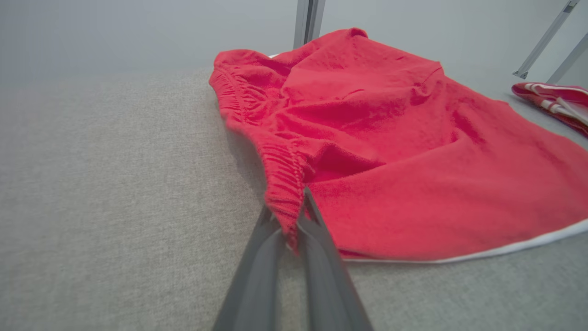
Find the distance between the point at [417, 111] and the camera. 19.0 centimeters
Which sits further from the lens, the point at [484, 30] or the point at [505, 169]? The point at [484, 30]
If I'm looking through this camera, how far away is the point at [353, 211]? 12.6 centimeters
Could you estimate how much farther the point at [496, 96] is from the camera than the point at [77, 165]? 15.3 centimeters
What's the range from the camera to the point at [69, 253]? 10.6 centimeters
